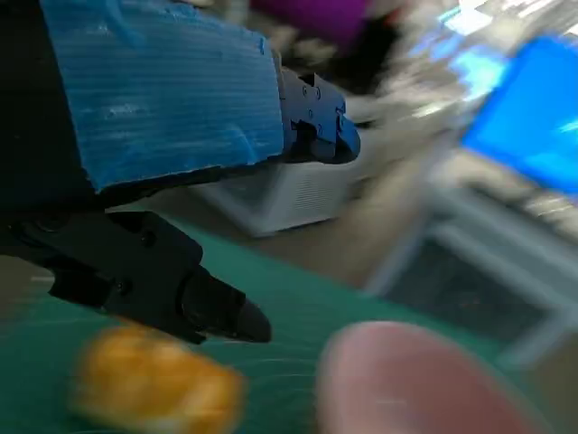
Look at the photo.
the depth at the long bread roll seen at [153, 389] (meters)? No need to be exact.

0.22 m

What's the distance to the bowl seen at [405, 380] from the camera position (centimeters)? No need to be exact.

33 cm

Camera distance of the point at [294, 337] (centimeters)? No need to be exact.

40 cm

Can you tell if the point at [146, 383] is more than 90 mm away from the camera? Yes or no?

Yes

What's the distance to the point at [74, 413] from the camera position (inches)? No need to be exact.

10 in

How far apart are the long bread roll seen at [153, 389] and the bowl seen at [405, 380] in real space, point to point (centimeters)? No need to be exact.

23 cm

